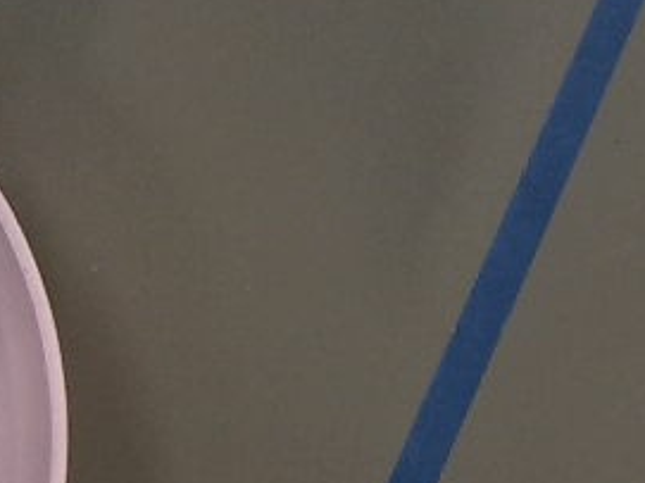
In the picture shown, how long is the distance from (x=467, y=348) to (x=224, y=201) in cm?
6.5

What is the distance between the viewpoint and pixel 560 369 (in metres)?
0.251

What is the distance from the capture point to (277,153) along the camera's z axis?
255mm

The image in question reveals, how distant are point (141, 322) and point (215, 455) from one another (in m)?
0.034

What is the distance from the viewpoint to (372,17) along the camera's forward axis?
0.849 ft

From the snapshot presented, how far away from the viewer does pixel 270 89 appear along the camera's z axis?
256 millimetres

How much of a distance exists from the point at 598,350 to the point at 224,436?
3.40 inches

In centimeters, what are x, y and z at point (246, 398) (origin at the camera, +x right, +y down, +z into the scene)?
(-1.7, 3.5, 24.8)

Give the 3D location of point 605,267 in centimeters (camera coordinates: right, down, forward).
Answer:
(6.5, 0.6, 25.4)

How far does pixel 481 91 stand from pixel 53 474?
12.7cm

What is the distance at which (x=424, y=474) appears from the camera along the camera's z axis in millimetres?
248

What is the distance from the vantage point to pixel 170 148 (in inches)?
9.99

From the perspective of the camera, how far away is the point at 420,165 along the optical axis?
255 mm

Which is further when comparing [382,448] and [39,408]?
[382,448]

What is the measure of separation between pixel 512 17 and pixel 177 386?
116mm

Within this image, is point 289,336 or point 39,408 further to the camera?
point 289,336

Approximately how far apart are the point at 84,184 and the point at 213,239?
0.032 meters

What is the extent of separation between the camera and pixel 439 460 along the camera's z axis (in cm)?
24.8

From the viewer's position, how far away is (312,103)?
0.256 metres

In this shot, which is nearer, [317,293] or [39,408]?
[39,408]

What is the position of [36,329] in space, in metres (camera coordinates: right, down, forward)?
(-0.057, 0.017, 0.220)
